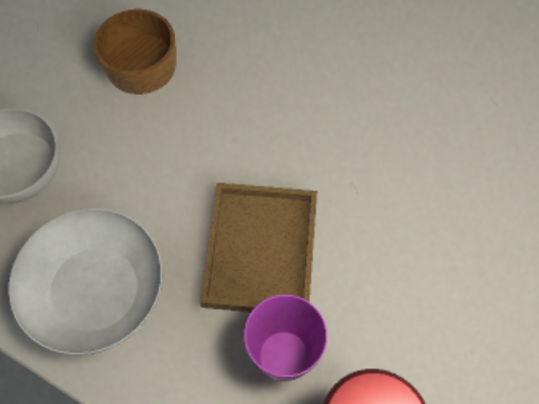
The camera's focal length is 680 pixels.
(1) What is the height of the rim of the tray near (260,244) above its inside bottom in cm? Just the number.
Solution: 1
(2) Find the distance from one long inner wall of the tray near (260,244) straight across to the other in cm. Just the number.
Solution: 8
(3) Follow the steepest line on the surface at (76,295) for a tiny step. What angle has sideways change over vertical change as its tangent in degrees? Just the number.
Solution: 90
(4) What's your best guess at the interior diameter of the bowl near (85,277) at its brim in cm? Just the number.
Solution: 13
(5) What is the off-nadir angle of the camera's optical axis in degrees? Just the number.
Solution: 25
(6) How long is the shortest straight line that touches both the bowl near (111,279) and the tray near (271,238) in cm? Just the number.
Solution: 3
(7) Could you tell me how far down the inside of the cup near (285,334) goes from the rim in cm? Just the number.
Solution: 7
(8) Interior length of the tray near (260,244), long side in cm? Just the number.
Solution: 10
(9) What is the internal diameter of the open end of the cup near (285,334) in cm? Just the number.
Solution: 6
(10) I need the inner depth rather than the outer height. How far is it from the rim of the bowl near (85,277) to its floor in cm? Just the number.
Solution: 3
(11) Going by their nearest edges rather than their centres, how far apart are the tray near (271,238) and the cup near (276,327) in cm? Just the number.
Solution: 1
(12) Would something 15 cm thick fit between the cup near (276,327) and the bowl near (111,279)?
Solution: No
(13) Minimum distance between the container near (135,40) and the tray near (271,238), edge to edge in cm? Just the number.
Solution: 13
